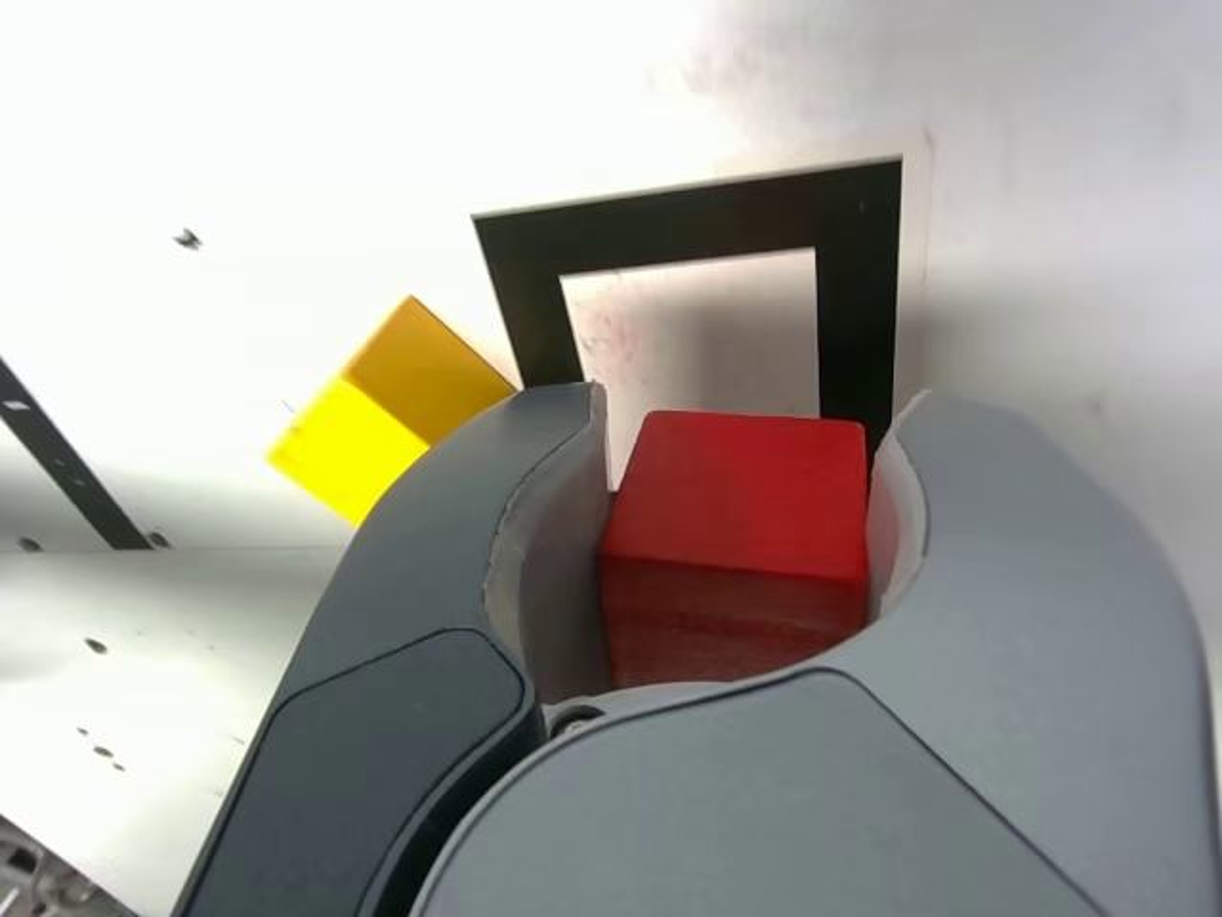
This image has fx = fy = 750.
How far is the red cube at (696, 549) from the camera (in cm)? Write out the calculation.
True span ≈ 3.8 cm
Edge pixels: (600, 549), (863, 549)
Apparent span = 863 - 600 = 263 px
Distance from the camera = focal length · true span / apparent span = 750 · 3.8 / 263 = 10.8 cm
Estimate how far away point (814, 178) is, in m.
0.16
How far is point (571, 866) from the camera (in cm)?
5.2
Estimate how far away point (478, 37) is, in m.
0.15
